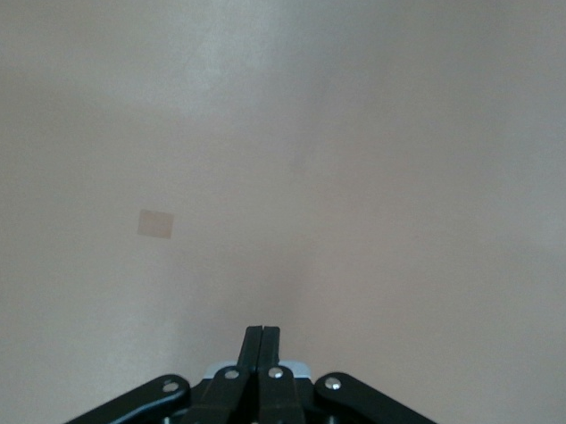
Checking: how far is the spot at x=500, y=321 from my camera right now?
About 38.7 centimeters

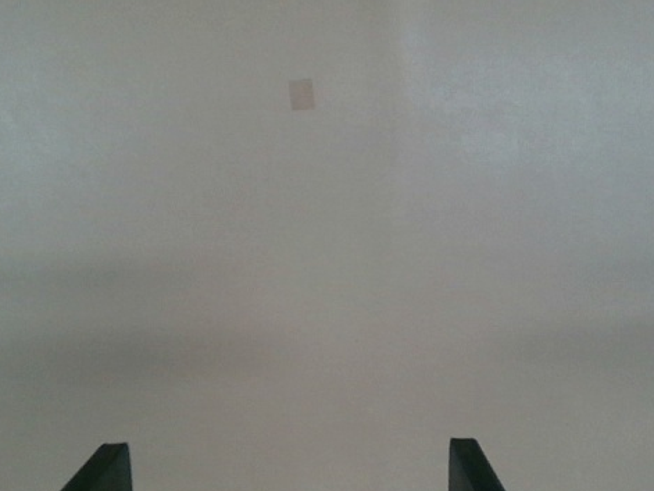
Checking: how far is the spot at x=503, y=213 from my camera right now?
About 56.3 centimeters

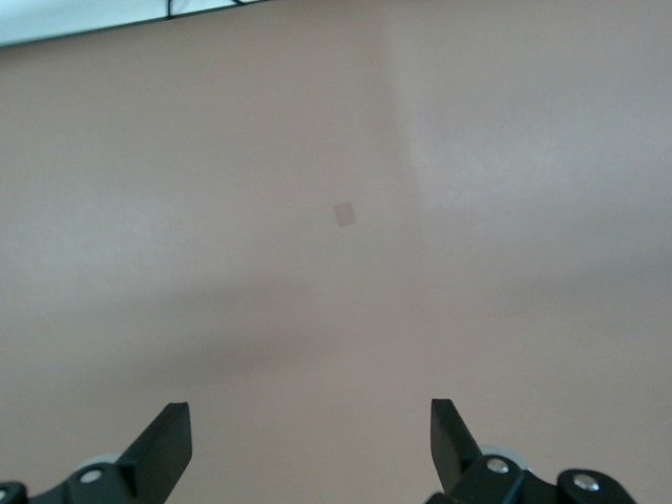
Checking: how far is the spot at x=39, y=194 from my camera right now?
About 54.0 centimeters

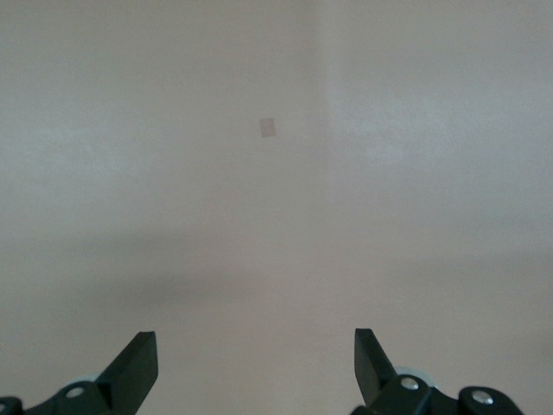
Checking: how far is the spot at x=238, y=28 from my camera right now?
About 53.1 centimeters

